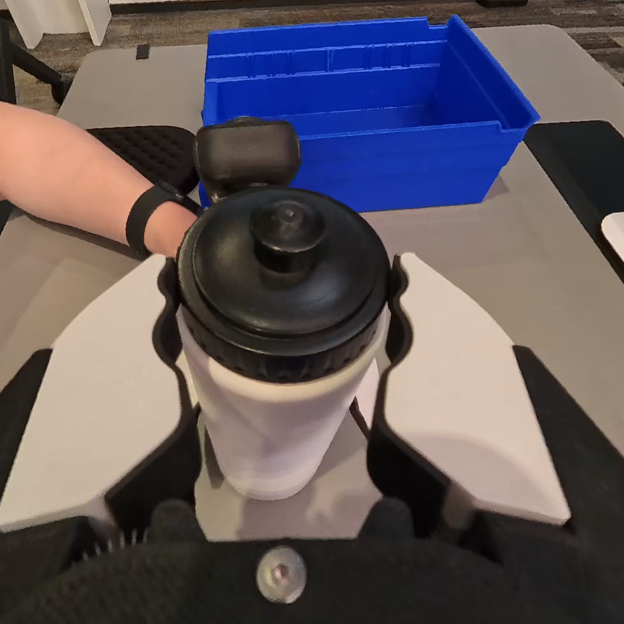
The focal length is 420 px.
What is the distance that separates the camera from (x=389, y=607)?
5.1 centimetres

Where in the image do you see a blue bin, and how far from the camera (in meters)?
(362,113), 0.526 meters

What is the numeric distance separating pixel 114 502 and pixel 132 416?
0.01 metres

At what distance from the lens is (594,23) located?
240.7 cm

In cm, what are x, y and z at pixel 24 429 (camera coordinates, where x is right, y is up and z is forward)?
(-4.9, -2.0, 7.1)

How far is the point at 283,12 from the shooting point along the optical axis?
2.43m

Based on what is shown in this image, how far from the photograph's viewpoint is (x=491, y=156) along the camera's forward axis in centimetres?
38.1

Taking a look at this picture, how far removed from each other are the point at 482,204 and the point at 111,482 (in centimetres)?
45.1

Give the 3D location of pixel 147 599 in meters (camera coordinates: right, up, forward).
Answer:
(-0.019, -0.032, 0.050)

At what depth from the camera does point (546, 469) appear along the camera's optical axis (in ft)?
0.23

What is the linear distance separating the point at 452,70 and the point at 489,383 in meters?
0.50

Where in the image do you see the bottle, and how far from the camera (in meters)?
[264, 430], 0.150 meters

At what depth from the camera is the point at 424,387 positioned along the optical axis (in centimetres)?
8.3

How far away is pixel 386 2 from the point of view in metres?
2.53

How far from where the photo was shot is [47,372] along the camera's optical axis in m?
0.08
